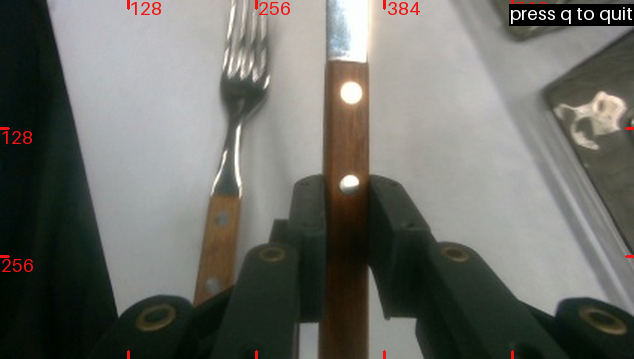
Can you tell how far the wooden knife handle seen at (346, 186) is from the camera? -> 3.4 in
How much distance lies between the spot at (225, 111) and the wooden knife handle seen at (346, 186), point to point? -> 4.0 in
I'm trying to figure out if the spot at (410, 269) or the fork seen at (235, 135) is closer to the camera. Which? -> the spot at (410, 269)
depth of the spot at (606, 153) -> 6.5 in
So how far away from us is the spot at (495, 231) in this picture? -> 6.5 in
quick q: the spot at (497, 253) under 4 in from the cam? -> no
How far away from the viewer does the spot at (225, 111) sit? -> 6.5 in
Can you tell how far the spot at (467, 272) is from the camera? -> 2.4 in
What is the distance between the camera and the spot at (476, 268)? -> 2.5 in
